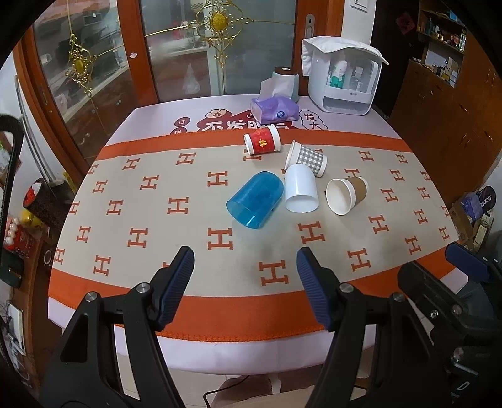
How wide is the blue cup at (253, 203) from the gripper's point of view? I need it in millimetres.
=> Approx. 73 millimetres
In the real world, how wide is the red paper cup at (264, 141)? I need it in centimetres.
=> Approx. 8.5 centimetres
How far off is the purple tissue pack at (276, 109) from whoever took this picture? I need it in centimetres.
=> Approx. 56.3 centimetres
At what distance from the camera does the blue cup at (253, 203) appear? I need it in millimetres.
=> Approx. 345 millimetres
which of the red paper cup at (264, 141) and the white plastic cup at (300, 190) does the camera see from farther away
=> The red paper cup
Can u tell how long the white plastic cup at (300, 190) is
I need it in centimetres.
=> Approx. 10.3 centimetres
